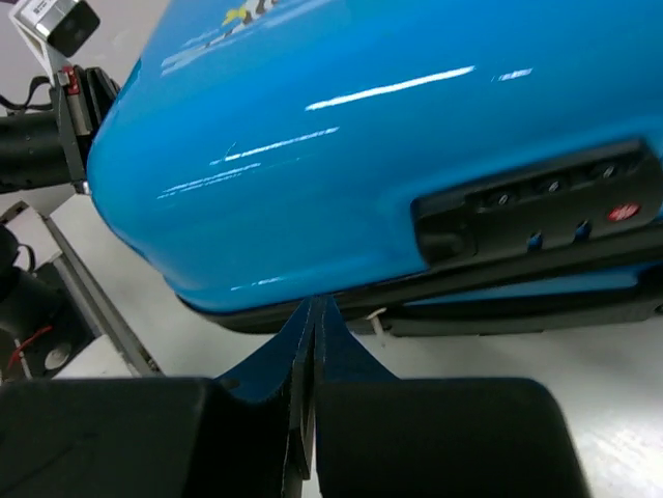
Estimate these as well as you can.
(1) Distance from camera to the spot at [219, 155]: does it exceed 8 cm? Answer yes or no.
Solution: yes
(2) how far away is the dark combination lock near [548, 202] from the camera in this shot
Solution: Around 15.4 cm.
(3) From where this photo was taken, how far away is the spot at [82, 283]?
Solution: The spot at [82, 283] sits about 49.1 cm away.
